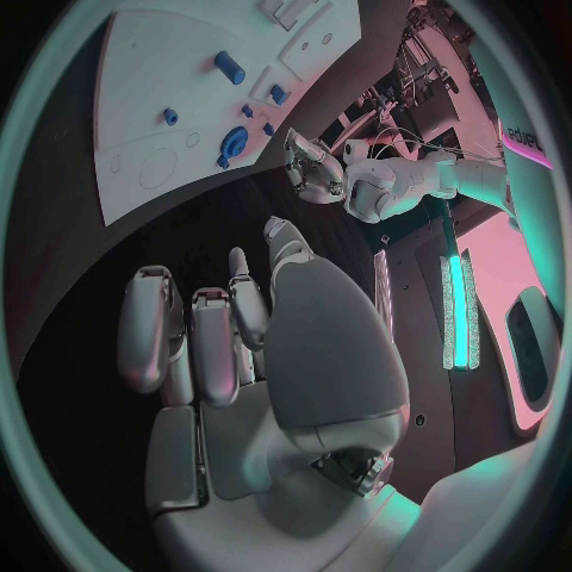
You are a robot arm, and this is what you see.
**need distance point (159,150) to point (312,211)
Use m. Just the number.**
1.38

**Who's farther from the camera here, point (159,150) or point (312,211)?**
point (312,211)

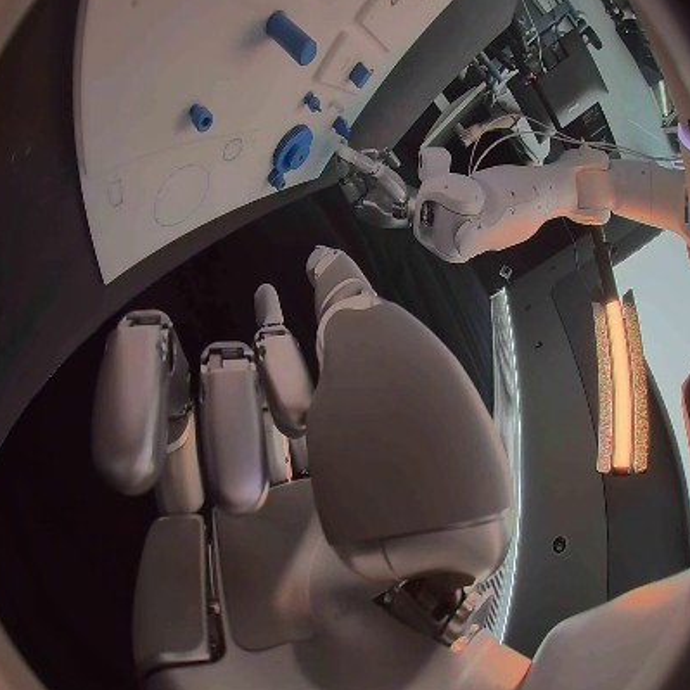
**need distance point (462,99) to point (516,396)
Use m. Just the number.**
1.74

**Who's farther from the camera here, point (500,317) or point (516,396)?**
point (500,317)

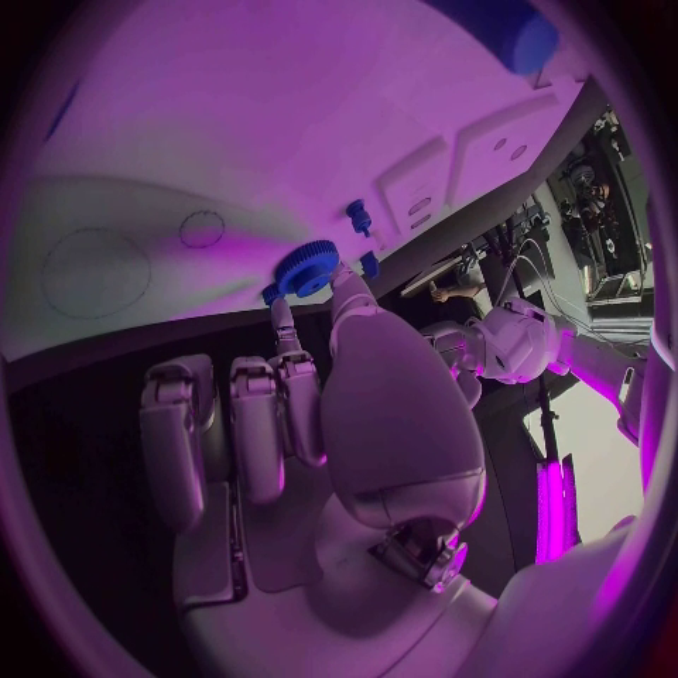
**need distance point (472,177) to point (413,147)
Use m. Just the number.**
0.10

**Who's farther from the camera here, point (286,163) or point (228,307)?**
point (228,307)

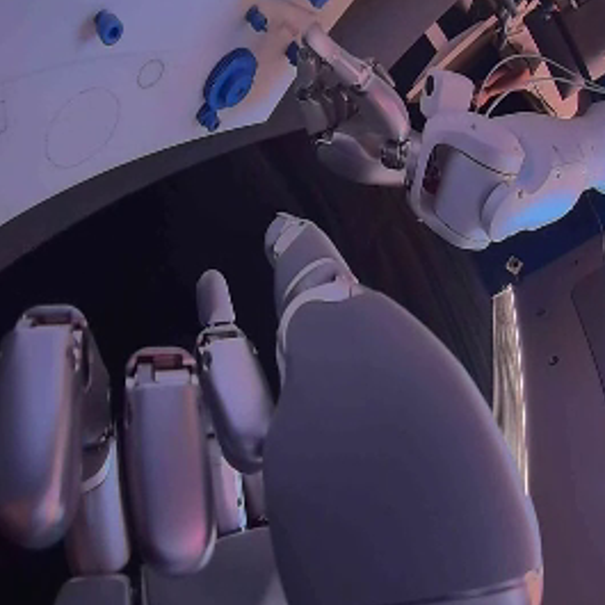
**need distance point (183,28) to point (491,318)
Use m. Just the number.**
2.94

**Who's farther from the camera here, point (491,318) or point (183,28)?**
point (491,318)

